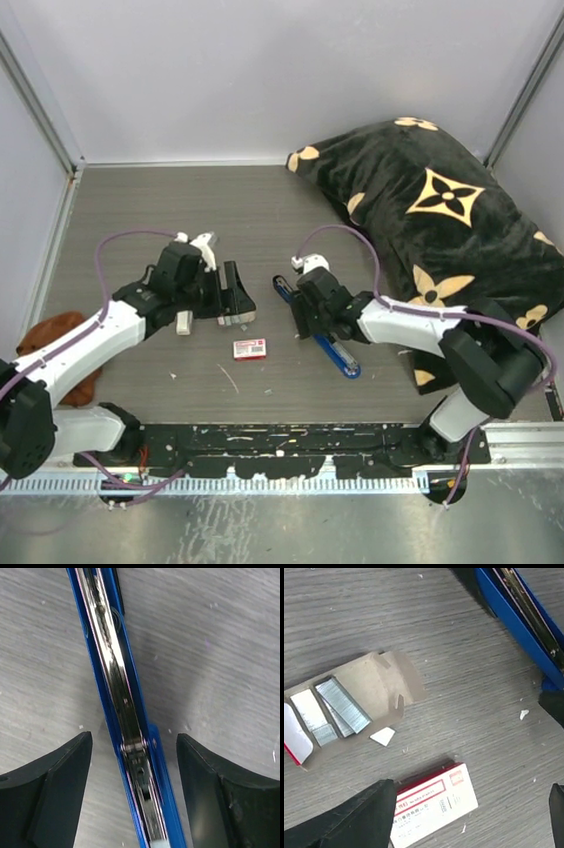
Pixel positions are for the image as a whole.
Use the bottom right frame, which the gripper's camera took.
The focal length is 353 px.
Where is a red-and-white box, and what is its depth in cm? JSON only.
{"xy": [433, 805], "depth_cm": 24.5}
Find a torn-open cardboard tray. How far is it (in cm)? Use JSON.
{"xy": [373, 679], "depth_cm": 20.7}
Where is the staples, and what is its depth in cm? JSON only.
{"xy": [343, 705], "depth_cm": 20.8}
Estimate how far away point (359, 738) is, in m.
0.222
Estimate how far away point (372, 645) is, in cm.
21.7
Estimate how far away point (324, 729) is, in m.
0.208
